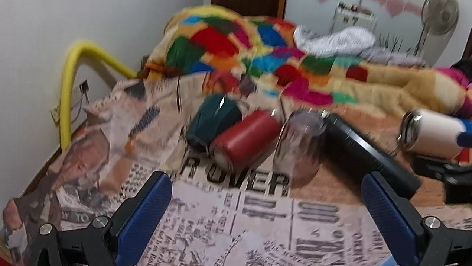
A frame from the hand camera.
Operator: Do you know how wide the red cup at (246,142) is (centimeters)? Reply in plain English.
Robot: The span of the red cup at (246,142) from edge to edge is 6 centimeters.
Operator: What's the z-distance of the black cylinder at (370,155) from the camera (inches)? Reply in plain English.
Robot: The camera is separated from the black cylinder at (370,155) by 12 inches.
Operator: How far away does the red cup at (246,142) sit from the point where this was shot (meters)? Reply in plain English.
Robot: The depth of the red cup at (246,142) is 0.32 meters.
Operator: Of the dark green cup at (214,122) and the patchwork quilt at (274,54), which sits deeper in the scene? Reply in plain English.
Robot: Between the dark green cup at (214,122) and the patchwork quilt at (274,54), the greater distance from the camera belongs to the patchwork quilt.
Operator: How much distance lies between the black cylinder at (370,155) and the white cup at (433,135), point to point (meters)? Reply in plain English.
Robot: The white cup at (433,135) lies at a distance from the black cylinder at (370,155) of about 0.16 meters.
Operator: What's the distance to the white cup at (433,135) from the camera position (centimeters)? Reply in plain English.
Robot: From the viewpoint of this photo, the white cup at (433,135) is 34 centimeters away.
